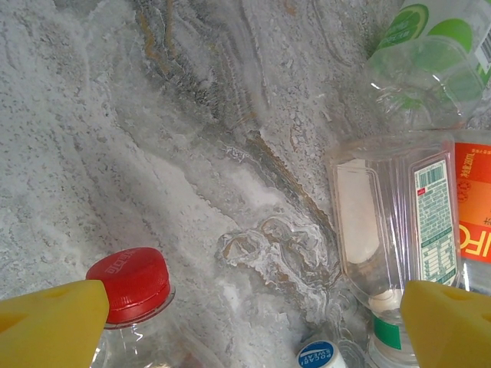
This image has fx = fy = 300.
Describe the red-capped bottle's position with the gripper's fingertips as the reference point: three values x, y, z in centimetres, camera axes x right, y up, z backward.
(-4.5, -2.7, -3.0)
